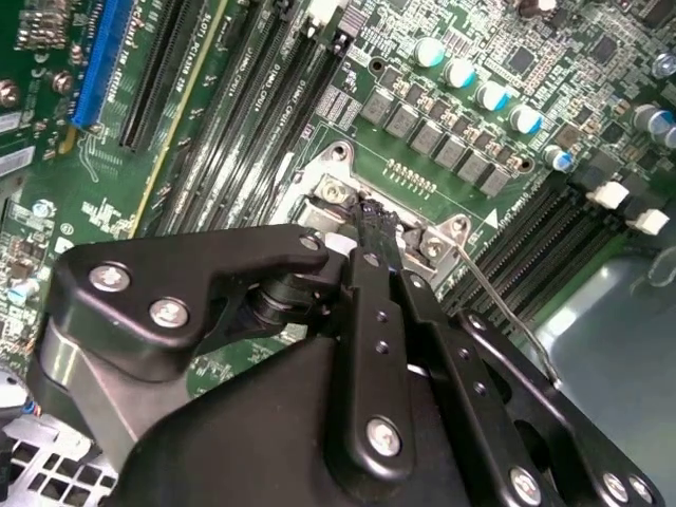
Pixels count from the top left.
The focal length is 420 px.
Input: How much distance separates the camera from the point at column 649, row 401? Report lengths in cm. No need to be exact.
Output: 14 centimeters, roughly.
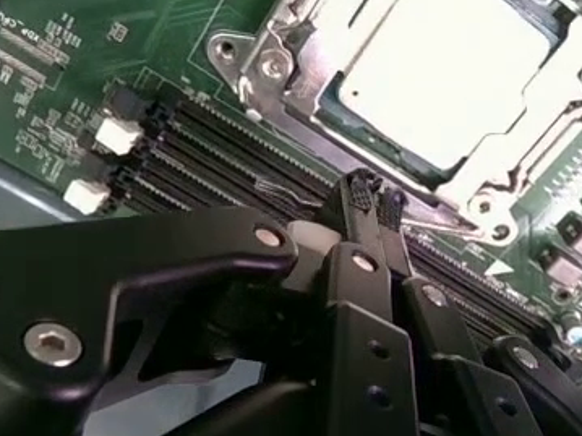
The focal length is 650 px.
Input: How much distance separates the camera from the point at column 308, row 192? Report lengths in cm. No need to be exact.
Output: 18 centimeters, roughly.
